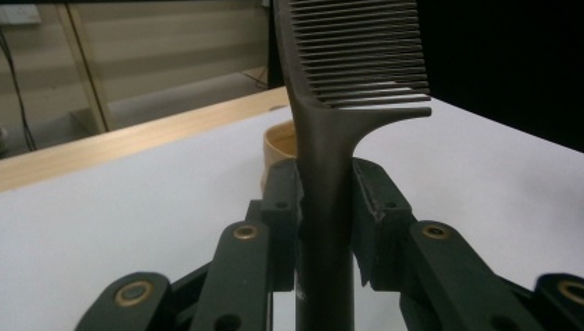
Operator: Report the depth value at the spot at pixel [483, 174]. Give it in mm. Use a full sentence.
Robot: The spot at pixel [483, 174] is at a depth of 373 mm.
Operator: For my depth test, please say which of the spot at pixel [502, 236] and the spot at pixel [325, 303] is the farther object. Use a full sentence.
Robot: Of the two, the spot at pixel [502, 236] and the spot at pixel [325, 303], the farther is the spot at pixel [502, 236].
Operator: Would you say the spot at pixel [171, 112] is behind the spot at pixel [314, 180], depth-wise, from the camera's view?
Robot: Yes
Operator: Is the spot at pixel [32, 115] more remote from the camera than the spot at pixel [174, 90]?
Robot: No
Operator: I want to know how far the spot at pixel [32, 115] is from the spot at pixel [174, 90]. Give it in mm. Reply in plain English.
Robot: Straight-line distance, the spot at pixel [32, 115] to the spot at pixel [174, 90]: 888 mm.
